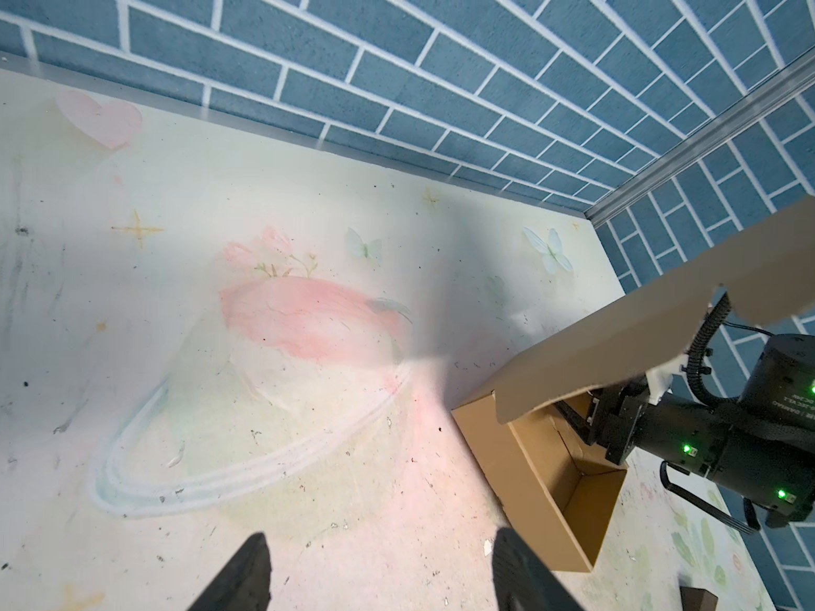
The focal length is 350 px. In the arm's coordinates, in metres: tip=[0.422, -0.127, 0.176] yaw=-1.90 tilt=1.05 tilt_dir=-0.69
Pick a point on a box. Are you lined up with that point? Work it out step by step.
Box: at (569, 488)
Where the gripper would land, going straight down: (246, 534)
Gap right in the image ≈ 0.336 m
Gap up in the image ≈ 0.039 m
Image right, in the arm's axes = (cos(yaw), sin(yaw)) = (cos(-1.90), sin(-1.90)) = (-0.323, -0.946)
Image up, in the arm's axes = (-sin(yaw), cos(yaw)) = (0.946, -0.323)
Move = gap right × image right + gap up × image up = 0.336 × (-0.323, -0.946) + 0.039 × (0.946, -0.323) = (-0.072, -0.330) m
Goal = tip + move = (0.422, -0.127) + (-0.072, -0.330) = (0.350, -0.457) m
Length of the move = √((-0.072)² + (-0.330)²) = 0.338 m
Lined up (within 0.02 m)? 0.338 ≥ 0.02, so no
